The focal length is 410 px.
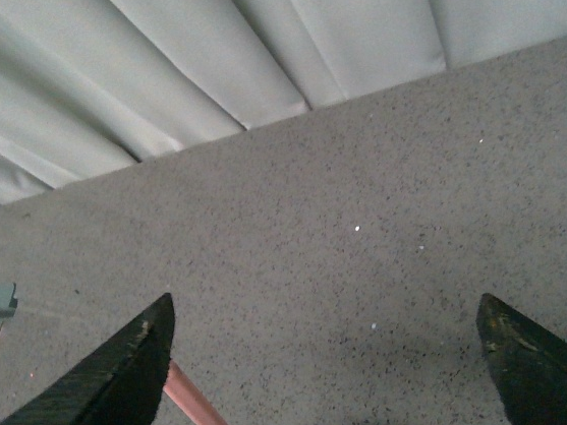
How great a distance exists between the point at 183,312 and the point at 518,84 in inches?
14.47

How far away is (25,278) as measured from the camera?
586 mm

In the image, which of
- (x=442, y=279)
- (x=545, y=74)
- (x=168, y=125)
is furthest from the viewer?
(x=168, y=125)

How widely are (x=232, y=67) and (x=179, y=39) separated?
55 millimetres

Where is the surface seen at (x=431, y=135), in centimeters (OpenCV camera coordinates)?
(12.8, -6.7, 35.0)

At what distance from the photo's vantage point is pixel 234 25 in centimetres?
34.8

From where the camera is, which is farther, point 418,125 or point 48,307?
point 48,307

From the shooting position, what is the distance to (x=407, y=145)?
14.08 inches

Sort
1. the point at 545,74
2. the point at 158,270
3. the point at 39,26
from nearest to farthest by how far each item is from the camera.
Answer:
the point at 545,74
the point at 39,26
the point at 158,270

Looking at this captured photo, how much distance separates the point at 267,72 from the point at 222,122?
0.096 meters

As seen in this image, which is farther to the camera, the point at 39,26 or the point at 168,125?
the point at 168,125

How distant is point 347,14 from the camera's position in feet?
1.052

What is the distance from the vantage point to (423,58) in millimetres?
364

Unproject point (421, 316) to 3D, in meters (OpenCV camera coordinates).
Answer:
(0.100, 0.075, 0.291)

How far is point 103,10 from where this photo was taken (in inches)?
13.28

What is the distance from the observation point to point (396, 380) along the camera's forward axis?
0.282 m

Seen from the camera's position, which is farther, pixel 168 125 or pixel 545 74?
pixel 168 125

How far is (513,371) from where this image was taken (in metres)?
0.085

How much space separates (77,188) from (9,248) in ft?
0.530

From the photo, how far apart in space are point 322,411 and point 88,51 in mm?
373

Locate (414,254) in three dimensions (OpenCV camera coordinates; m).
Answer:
(0.102, 0.033, 0.313)

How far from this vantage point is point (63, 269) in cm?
54.6

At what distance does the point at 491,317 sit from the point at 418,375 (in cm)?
20.7
